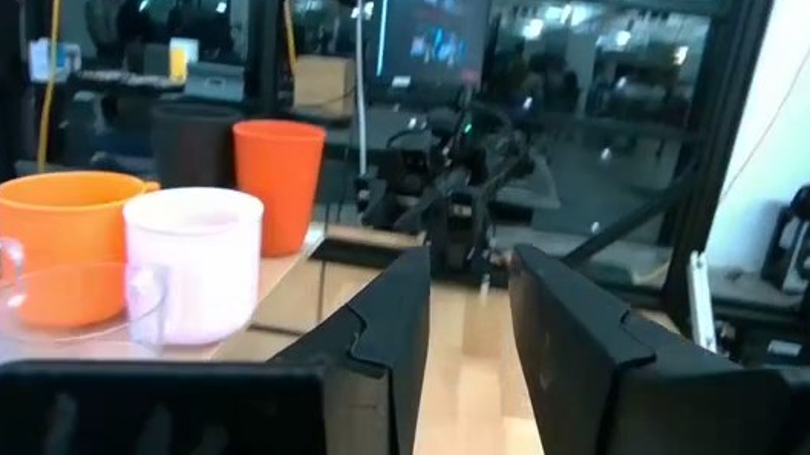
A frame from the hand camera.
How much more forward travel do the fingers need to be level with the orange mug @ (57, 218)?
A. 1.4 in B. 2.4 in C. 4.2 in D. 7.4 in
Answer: D
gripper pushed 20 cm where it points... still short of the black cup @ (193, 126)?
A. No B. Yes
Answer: B
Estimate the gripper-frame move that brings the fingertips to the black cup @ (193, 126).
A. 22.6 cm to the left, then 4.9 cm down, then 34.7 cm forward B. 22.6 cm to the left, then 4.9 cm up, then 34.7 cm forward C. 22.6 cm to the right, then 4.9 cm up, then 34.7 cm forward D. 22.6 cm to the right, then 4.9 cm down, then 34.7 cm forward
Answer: A
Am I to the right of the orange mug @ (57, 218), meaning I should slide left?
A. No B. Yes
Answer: B
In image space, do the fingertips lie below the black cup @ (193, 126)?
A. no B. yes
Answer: B
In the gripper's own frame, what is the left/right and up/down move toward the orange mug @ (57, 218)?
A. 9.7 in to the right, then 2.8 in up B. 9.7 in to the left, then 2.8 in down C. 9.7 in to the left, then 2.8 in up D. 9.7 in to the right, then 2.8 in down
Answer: B
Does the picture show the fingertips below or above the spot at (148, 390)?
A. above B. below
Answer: A
